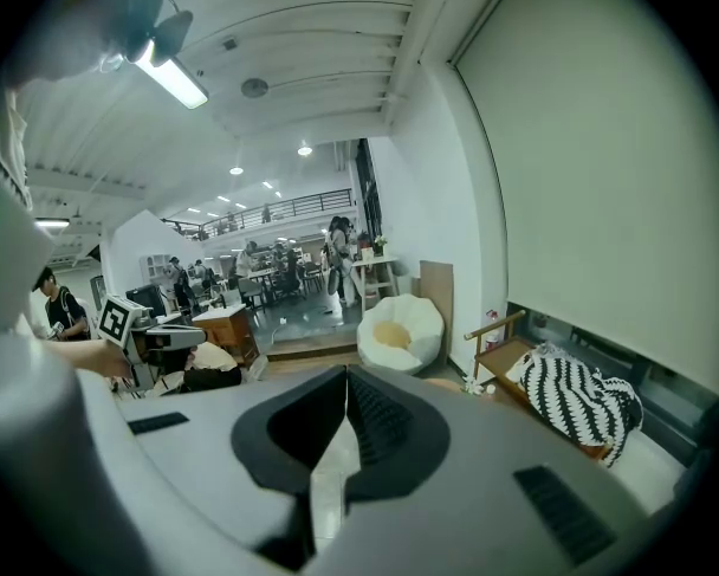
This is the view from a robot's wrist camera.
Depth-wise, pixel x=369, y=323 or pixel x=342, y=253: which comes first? Pixel x=369, y=323.
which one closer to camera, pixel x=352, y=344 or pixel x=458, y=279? Pixel x=458, y=279.
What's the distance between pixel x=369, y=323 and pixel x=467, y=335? 1.29 metres.
